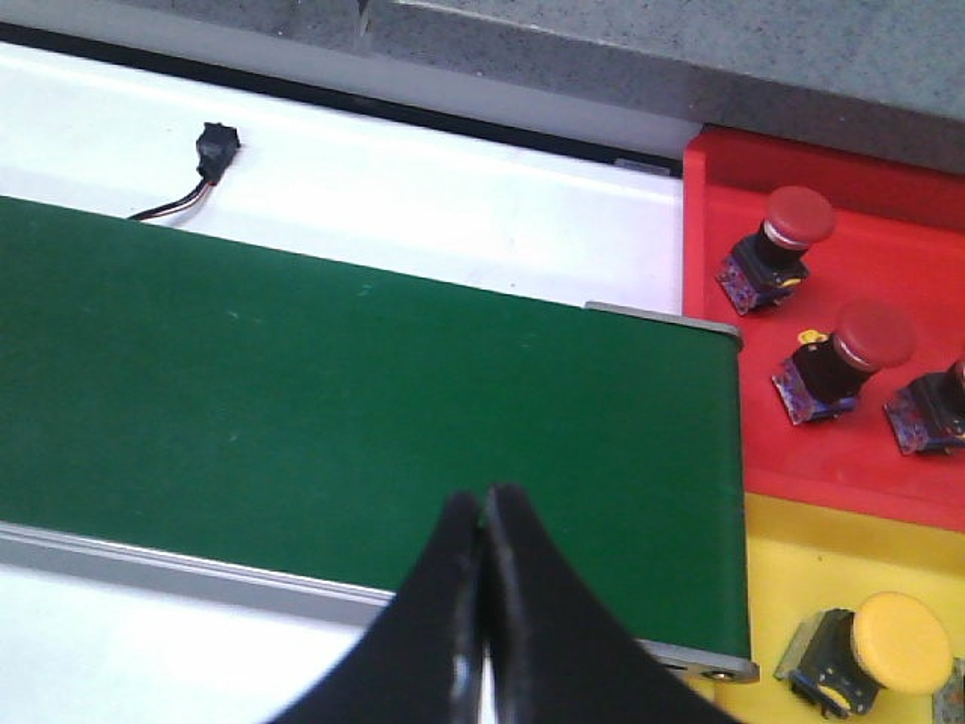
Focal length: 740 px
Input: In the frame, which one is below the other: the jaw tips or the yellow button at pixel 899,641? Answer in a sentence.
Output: The yellow button at pixel 899,641 appears below the jaw tips in the frame.
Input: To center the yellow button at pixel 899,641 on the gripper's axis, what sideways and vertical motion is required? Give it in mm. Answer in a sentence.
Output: To line the gripper up with the yellow button at pixel 899,641 in its own frame, it should move 155 millimeters right and 133 millimeters down.
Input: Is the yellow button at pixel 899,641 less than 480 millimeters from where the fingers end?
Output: yes
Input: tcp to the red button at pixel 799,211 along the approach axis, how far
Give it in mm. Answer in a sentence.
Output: The red button at pixel 799,211 is 297 millimeters ahead.
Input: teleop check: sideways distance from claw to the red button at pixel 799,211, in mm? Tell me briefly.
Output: Roughly 164 millimeters right for the red button at pixel 799,211.
